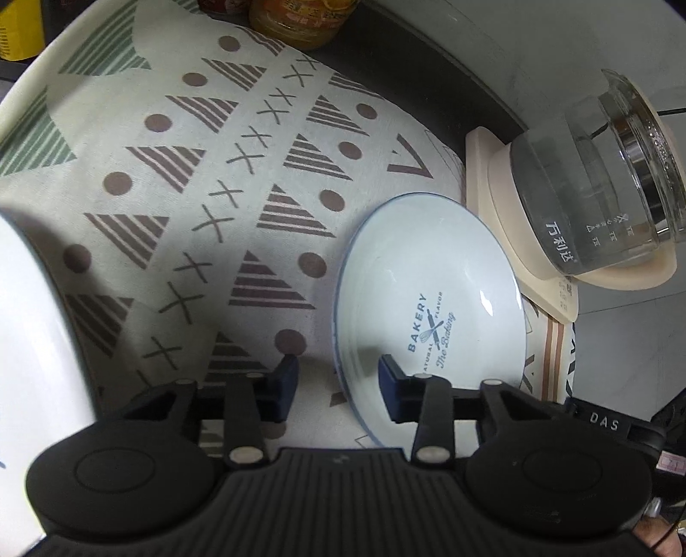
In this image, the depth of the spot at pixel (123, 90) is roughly 5.5 in.
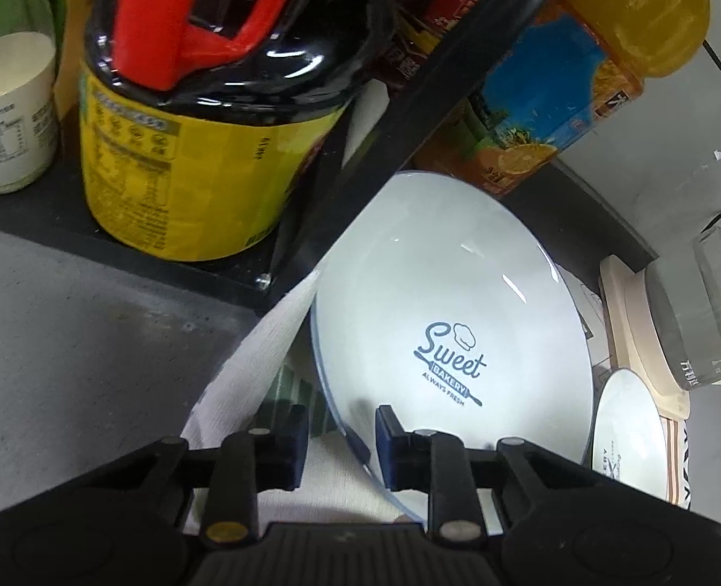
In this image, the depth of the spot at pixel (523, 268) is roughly 9.9 in.
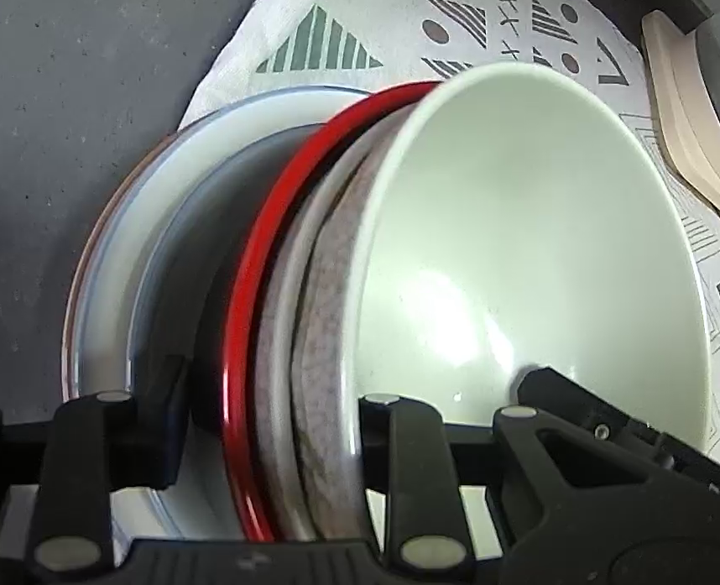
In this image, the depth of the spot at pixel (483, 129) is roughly 6.6 in.
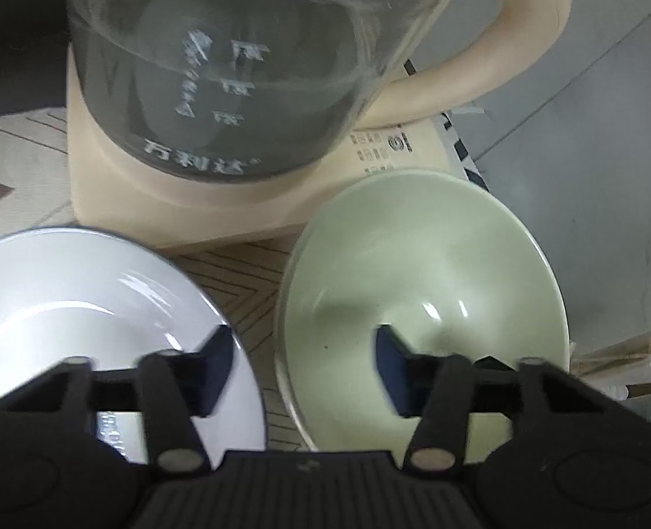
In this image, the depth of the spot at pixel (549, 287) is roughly 8.0 in.
